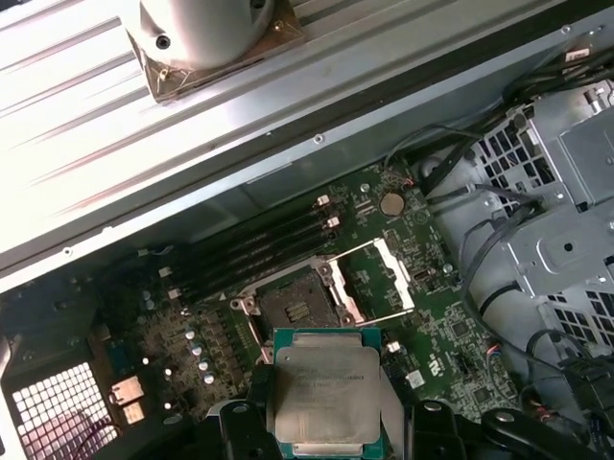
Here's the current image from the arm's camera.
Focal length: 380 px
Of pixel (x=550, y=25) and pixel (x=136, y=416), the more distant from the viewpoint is pixel (x=136, y=416).
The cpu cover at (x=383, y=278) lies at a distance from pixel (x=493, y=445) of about 230mm.
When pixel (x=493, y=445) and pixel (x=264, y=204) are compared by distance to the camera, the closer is pixel (x=493, y=445).
